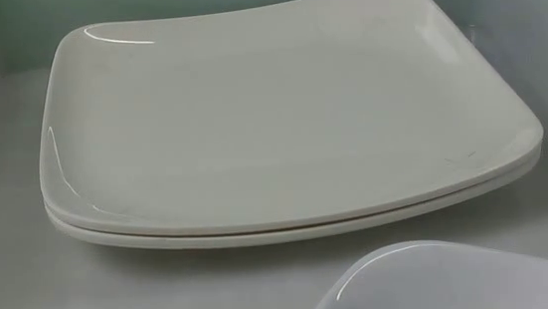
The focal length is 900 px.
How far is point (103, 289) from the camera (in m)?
0.392
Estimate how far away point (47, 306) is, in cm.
38.7
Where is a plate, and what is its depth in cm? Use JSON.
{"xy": [319, 110], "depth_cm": 48.8}
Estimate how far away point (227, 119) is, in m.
0.492
